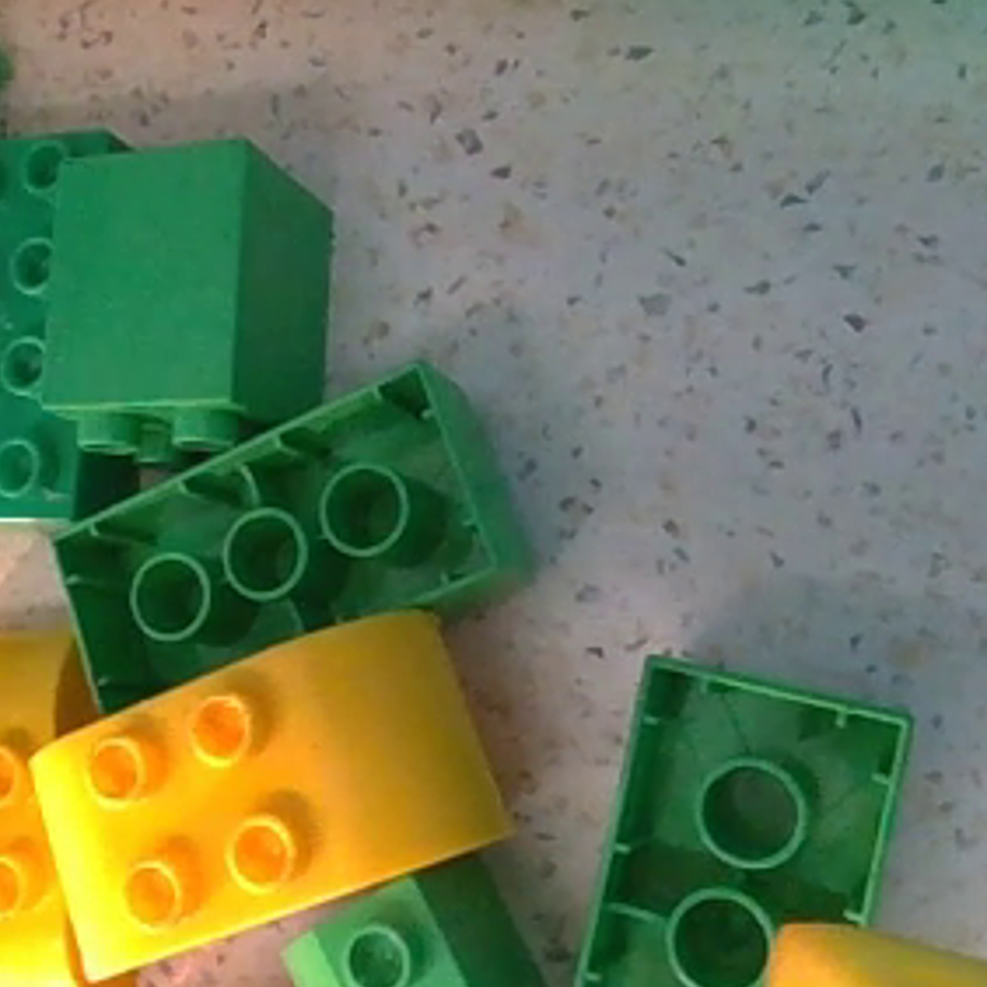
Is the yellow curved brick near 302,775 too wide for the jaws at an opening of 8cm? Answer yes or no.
No.
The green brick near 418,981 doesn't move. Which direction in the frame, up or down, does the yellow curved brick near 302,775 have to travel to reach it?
down
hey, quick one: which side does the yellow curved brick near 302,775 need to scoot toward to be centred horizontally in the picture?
right
